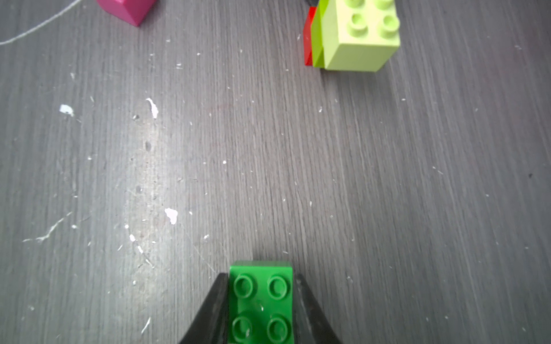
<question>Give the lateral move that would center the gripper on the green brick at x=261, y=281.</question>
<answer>left: 4 mm</answer>
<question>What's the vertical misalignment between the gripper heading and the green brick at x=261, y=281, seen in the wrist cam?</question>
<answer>up: 5 mm</answer>
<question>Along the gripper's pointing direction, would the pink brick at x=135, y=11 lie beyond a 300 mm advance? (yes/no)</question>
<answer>no</answer>
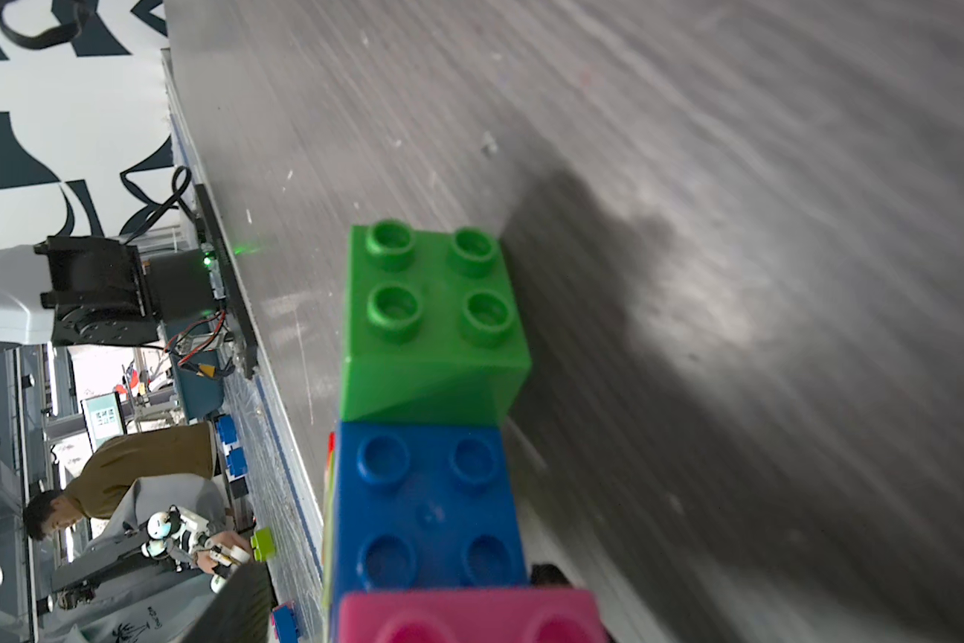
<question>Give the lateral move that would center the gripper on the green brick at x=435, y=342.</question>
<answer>right: 3 mm</answer>
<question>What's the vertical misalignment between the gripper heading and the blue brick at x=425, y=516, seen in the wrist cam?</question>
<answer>up: 22 mm</answer>
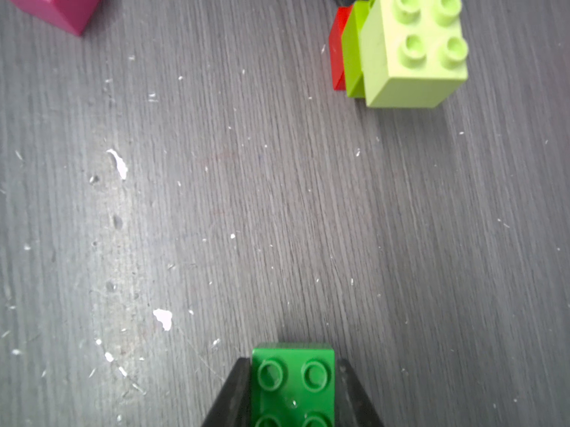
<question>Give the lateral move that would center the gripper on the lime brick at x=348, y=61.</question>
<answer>right: 22 mm</answer>
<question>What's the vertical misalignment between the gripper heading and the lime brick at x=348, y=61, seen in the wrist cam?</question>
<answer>up: 100 mm</answer>
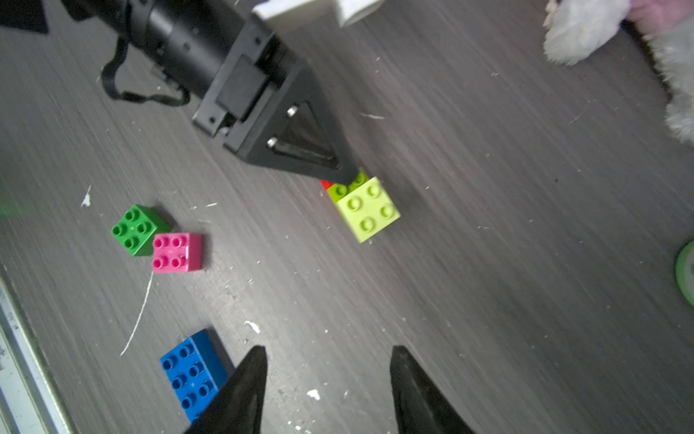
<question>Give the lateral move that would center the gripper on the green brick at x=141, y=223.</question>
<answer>left: 173 mm</answer>
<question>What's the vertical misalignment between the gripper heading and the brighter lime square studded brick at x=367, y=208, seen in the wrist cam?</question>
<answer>up: 19 mm</answer>
